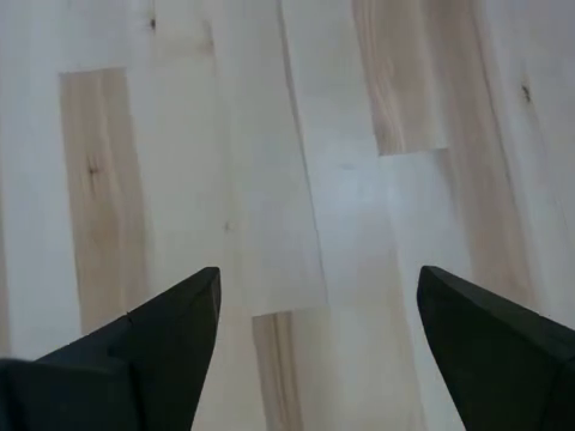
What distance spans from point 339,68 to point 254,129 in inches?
2.55

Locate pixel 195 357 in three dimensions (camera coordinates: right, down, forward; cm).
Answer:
(-2.0, 3.1, 8.5)

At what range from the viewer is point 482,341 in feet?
0.25

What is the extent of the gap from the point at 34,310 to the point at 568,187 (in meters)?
0.32

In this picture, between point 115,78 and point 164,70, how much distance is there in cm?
2.8

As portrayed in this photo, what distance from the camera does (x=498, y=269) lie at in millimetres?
230

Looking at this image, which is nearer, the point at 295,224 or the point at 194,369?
the point at 194,369

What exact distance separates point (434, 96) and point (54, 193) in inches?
9.02

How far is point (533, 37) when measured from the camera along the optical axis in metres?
0.25

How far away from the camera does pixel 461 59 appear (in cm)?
24.4

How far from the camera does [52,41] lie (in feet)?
0.74

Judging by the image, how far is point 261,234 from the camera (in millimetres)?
221

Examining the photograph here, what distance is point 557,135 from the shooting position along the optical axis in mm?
243

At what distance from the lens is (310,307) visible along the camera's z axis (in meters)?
0.22

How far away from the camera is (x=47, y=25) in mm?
225

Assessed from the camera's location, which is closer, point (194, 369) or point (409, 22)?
point (194, 369)

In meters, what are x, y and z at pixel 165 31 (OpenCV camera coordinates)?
(-0.072, -0.109, 0.231)

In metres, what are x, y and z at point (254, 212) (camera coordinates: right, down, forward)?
(-0.019, -0.002, 0.222)

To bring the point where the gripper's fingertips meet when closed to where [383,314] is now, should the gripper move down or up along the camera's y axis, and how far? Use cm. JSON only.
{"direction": "down", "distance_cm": 3.7}

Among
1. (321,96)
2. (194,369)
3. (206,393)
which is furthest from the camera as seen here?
(321,96)

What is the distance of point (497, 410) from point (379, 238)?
0.16m

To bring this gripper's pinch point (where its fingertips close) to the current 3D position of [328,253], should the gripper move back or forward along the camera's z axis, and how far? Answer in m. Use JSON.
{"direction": "forward", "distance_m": 0.114}

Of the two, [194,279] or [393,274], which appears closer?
[194,279]

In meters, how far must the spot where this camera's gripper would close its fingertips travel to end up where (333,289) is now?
0.12

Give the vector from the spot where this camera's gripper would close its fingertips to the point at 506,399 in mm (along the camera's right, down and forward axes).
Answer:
(29, 14, -39)

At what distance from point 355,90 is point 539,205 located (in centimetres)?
13.3

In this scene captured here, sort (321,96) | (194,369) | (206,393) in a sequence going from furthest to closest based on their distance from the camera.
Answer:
(321,96)
(206,393)
(194,369)
